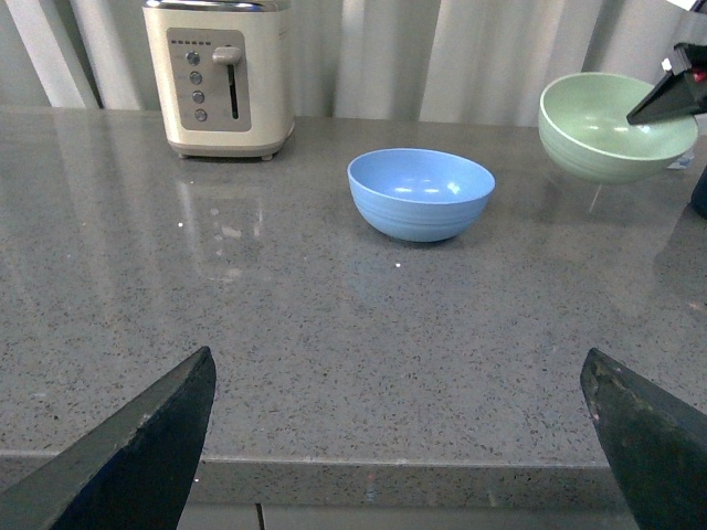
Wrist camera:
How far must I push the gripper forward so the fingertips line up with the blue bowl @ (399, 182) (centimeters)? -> Looks like 37.1 cm.
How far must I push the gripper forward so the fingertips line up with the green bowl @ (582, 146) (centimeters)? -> Looks like 34.2 cm.
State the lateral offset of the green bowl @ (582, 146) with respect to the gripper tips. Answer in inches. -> It comes to 8.3 in to the right.
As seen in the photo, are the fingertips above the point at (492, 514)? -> Yes.
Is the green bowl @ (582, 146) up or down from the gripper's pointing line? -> Go down.
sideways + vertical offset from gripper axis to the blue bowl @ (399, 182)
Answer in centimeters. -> It's 4.0 cm to the right and 8.2 cm down.
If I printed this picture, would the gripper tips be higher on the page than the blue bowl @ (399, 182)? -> No.
